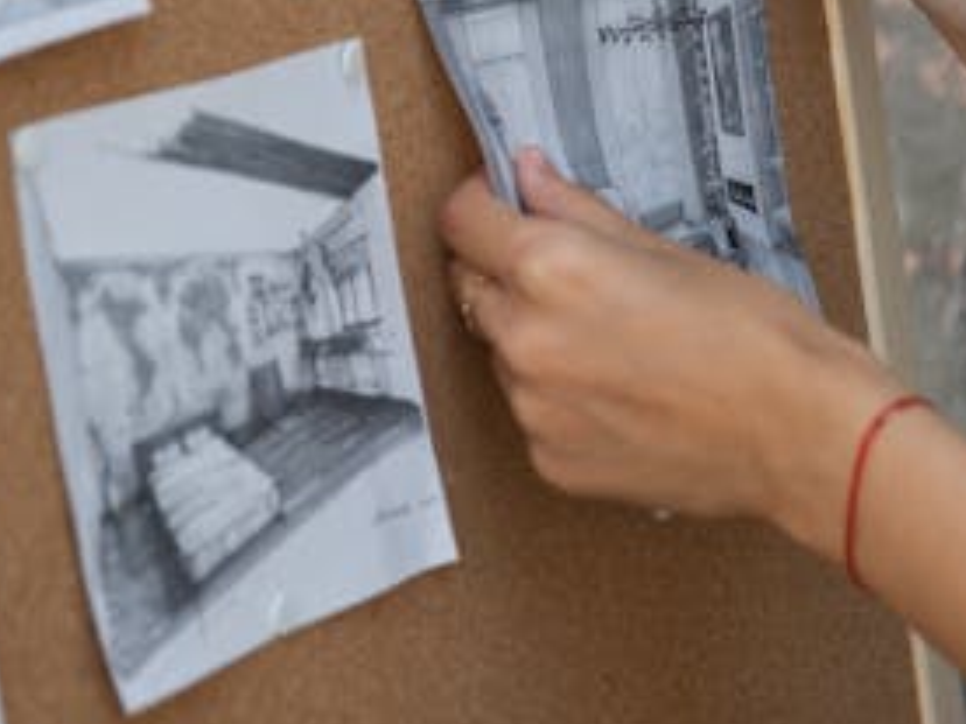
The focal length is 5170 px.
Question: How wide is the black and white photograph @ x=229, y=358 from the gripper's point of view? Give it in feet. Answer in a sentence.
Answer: The width of the black and white photograph @ x=229, y=358 is 0.3 feet.

